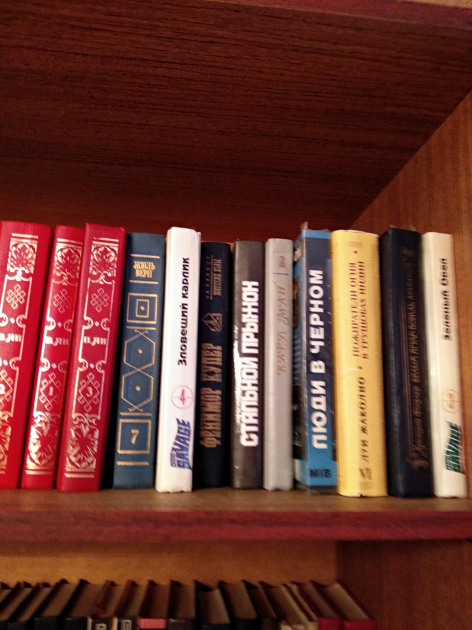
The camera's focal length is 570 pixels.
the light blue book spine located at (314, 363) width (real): 0.030 metres
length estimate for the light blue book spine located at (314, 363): 0.203 metres
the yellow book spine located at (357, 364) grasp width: 0.036 metres
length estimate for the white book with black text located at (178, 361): 0.200 metres
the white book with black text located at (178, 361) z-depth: 0.433 metres
